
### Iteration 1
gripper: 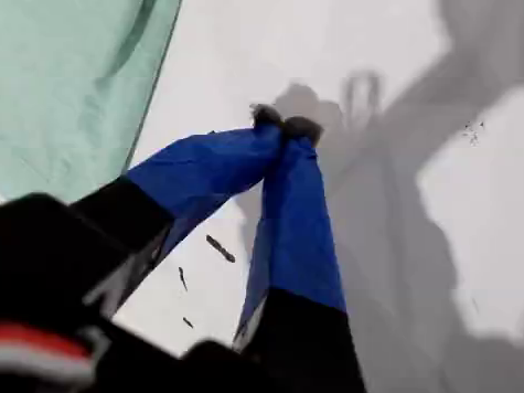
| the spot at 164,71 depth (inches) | 8.4 |

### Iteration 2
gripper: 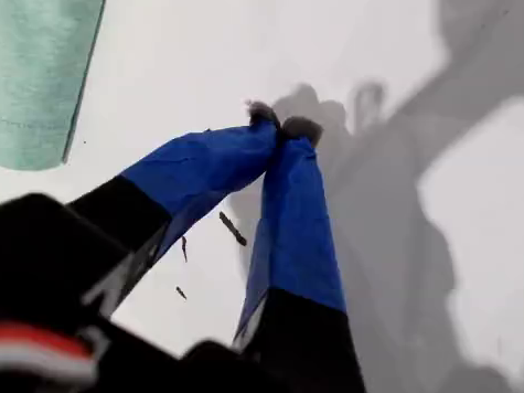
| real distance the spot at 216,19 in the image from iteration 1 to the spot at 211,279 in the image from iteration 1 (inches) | 4.1 |
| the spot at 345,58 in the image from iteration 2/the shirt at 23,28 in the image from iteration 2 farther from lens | shirt at 23,28 in the image from iteration 2 |
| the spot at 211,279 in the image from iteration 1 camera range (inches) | 8.9 |
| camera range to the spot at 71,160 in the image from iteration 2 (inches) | 10.3 |
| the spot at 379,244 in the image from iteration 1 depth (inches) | 6.9 |
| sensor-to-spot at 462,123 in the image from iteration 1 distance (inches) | 5.9 |
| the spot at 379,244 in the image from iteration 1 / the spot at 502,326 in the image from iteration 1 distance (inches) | 1.7 |
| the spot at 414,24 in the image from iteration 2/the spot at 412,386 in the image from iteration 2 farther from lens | spot at 412,386 in the image from iteration 2 |
